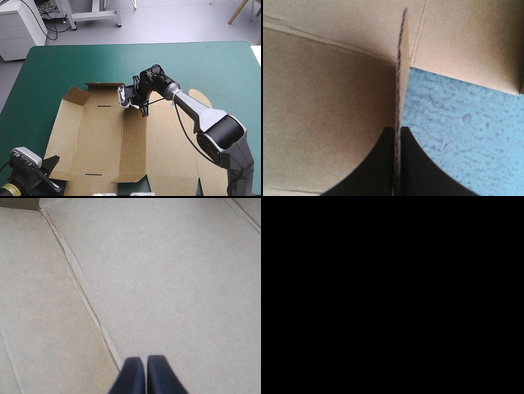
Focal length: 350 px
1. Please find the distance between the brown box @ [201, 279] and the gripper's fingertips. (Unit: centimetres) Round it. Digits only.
22
